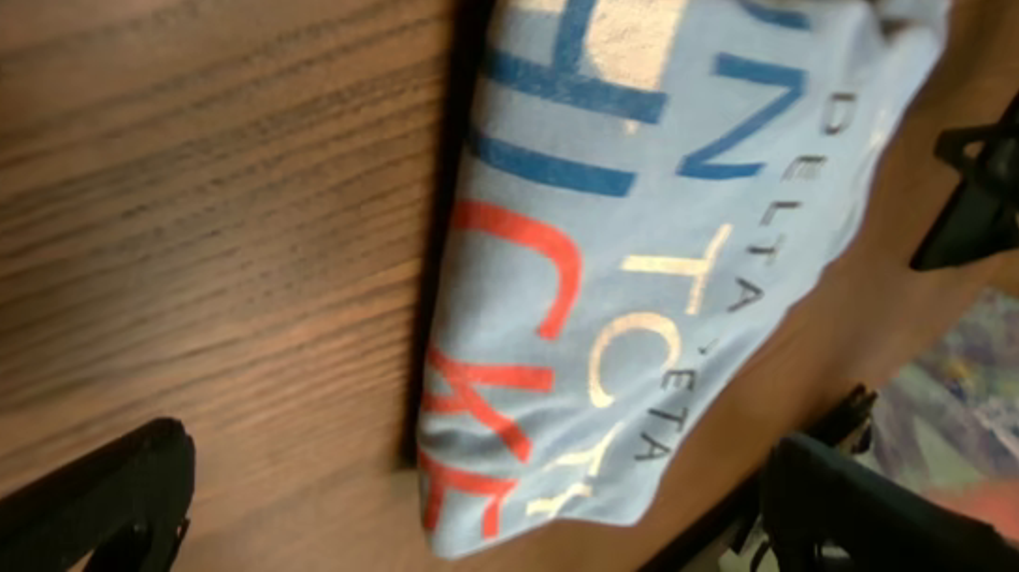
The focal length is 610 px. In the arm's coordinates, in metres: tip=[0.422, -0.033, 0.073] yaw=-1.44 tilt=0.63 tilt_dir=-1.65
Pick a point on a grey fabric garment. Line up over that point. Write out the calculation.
Grey fabric garment: at (698, 85)
Where the gripper would land: (286, 221)
Error right in the picture: about 0.097 m
Error up in the picture: about 0.030 m
Picture right, in the arm's axes = (cos(yaw), sin(yaw)) = (cos(-1.44), sin(-1.44)) = (0.130, -0.991)
Picture up, in the arm's axes = (-sin(yaw), cos(yaw)) = (0.991, 0.130)
Move = error right * picture right + error up * picture up = 0.097 * (0.130, -0.991) + 0.030 * (0.991, 0.130) = (0.042, -0.092) m
Target = tip + move = (0.422, -0.033) + (0.042, -0.092) = (0.464, -0.125) m
Length of the move = sqrt(0.042^2 + (-0.092)^2) = 0.101 m
Lined up to begin with (within 0.02 m)? 0.101 >= 0.02, so no
